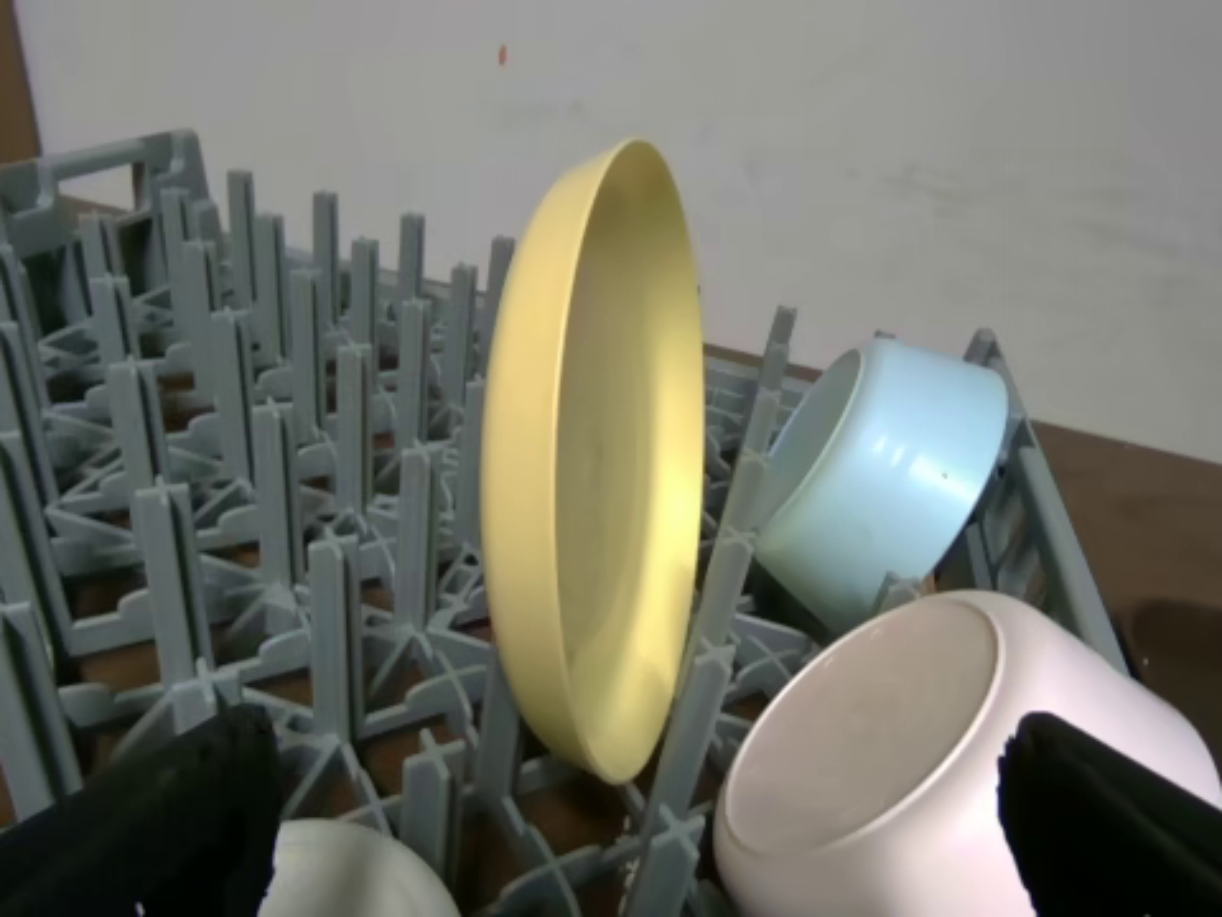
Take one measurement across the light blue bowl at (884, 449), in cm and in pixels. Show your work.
Real size ≈ 10.4 cm
Opposite edges: (795, 595), (953, 357)
Size in the image = √((953 - 795)² + (595 - 357)²) = 286 px
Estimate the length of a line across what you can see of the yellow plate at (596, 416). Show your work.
Real size ≈ 14.7 cm
Opposite edges: (580, 764), (604, 156)
Size in the image = √((604 - 580)² + (764 - 156)²) = 608 px
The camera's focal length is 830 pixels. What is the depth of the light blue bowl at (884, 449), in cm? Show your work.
Distance from the camera = focal length × real size / size in the image = 830 × 10.4 / 286 = 30.2 cm
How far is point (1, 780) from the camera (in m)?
0.240
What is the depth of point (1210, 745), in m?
0.347
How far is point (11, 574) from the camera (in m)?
0.255
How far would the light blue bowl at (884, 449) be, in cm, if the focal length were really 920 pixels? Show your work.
Distance from the camera = focal length × real size / size in the image = 920 × 10.4 / 286 = 33.5 cm
